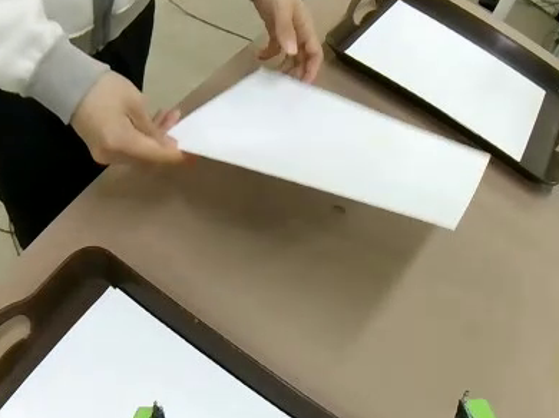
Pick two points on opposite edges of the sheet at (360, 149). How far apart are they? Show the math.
Physical span ≈ 30.7 cm
Edges: (206, 104), (478, 184)
Span in the image = √((478 − 206)² + (184 − 104)²) = 284 px
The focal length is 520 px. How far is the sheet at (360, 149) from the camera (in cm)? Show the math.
Distance from the camera = focal length × physical span / span in the image = 520 × 30.7 / 284 = 56.2 cm
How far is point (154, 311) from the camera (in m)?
0.484
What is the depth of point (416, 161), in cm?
53.6
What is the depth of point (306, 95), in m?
0.592
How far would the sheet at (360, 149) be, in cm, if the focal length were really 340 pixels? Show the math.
Distance from the camera = focal length × physical span / span in the image = 340 × 30.7 / 284 = 36.8 cm
